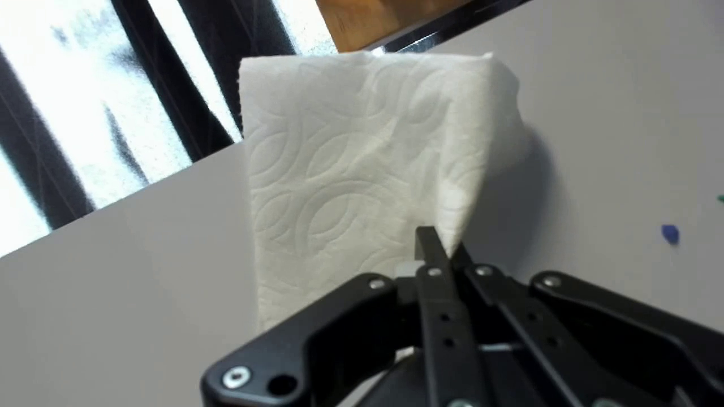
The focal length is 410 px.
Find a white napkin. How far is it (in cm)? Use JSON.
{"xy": [373, 128], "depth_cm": 16.1}
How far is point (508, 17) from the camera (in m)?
0.170
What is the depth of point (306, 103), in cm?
16.1
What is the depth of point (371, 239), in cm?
16.6
